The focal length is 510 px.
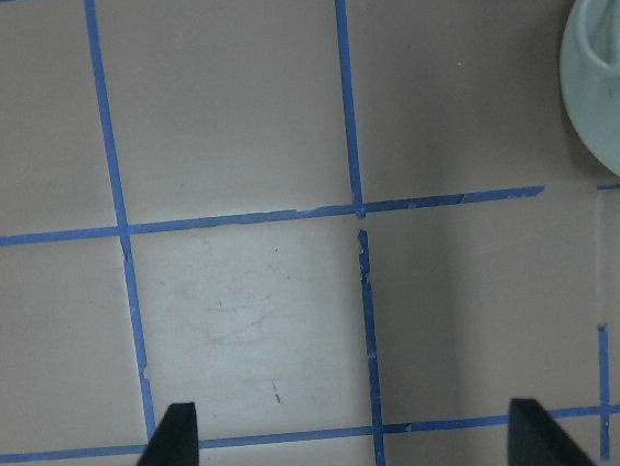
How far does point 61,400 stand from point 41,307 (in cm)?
10.4

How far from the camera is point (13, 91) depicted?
19.12 inches

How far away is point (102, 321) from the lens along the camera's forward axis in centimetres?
52.8

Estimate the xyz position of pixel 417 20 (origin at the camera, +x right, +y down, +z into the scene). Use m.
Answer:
(0.101, -0.198, 0.472)

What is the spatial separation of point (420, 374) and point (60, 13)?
50.0cm

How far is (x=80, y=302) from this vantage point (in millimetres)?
524

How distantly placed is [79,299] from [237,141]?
23.0 centimetres

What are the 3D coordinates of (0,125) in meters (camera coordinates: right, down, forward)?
(-0.300, -0.105, 0.492)

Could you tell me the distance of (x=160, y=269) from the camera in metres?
0.52

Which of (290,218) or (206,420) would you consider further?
(206,420)

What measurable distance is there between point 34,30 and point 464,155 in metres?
0.42

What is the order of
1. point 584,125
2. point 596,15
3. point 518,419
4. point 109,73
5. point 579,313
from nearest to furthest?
point 518,419
point 596,15
point 584,125
point 109,73
point 579,313

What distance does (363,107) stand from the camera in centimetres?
48.7

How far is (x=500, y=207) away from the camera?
0.50m

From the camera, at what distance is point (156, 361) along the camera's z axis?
53.6cm

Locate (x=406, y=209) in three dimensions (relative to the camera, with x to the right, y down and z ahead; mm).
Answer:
(96, -23, 505)

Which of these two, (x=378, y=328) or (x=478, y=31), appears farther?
(x=378, y=328)

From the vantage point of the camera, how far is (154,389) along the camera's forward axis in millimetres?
542

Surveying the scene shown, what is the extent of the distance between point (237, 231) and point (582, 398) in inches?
15.88

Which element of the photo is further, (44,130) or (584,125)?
(44,130)

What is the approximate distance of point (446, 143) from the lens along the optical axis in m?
0.49

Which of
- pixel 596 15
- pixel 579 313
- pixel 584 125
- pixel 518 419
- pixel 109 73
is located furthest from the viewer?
pixel 579 313

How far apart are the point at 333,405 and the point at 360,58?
355mm
